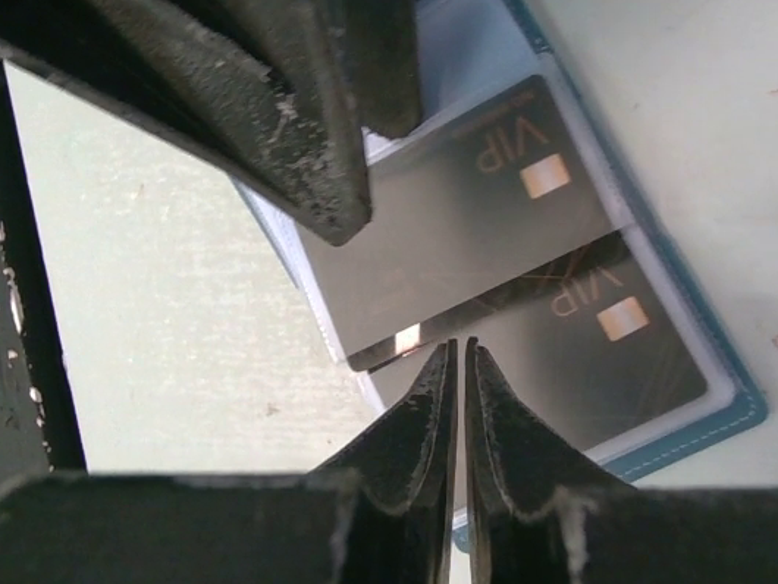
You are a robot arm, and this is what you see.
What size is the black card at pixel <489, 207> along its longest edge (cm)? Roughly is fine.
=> 8 cm
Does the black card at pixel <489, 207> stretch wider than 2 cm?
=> yes
